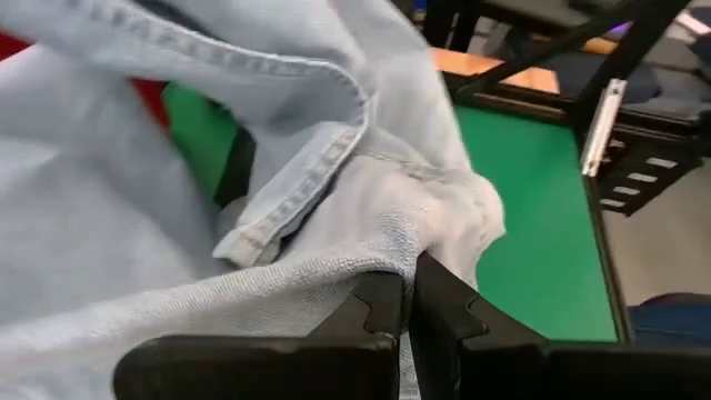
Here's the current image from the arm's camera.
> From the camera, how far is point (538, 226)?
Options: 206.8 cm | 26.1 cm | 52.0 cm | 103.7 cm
52.0 cm
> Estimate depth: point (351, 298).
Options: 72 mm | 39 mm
72 mm
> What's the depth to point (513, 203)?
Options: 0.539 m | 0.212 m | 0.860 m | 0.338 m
0.539 m
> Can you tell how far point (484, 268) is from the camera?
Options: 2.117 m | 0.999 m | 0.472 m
0.472 m
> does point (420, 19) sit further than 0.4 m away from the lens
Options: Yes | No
Yes
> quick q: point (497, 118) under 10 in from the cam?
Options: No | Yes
No
